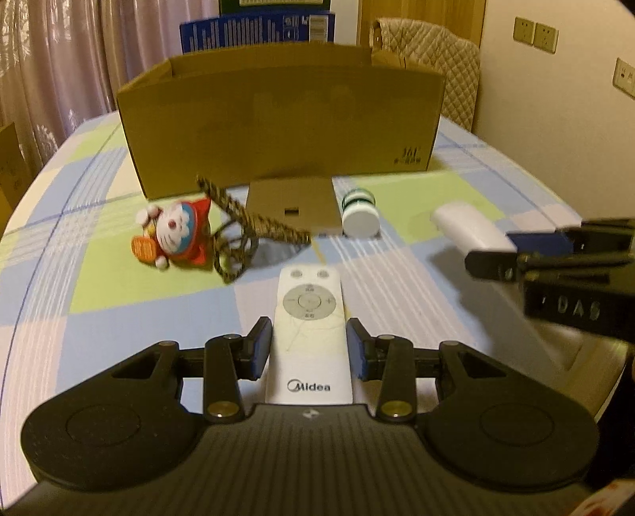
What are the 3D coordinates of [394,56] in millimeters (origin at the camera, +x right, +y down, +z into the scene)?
(117, -274, 339)

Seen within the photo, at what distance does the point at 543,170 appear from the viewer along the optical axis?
0.699 meters

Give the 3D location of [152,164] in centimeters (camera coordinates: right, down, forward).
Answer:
(-16.2, -9.0, 26.4)

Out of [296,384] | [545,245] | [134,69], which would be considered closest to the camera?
[296,384]

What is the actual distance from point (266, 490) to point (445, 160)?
1.394ft

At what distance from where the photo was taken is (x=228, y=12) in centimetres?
37.4

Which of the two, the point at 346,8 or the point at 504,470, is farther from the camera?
the point at 346,8

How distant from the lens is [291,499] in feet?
0.119

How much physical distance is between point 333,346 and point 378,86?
9.50 inches

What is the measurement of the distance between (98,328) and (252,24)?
1.679 feet

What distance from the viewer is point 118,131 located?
0.462 m

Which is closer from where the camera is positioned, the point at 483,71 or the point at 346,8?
the point at 346,8

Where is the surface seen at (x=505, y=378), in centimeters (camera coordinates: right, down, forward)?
(5.3, 3.4, 6.3)

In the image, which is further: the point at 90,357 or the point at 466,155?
the point at 466,155

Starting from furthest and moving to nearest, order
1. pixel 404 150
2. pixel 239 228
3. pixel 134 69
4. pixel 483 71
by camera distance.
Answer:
pixel 134 69 > pixel 483 71 > pixel 404 150 > pixel 239 228

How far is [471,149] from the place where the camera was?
41.3cm

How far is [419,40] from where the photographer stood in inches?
25.23

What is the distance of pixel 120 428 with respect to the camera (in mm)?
46

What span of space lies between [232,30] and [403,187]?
1.325ft

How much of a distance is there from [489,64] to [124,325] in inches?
46.57

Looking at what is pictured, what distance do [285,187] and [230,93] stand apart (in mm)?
109

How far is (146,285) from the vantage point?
20.9 centimetres

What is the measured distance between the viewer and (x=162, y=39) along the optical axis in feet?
3.335
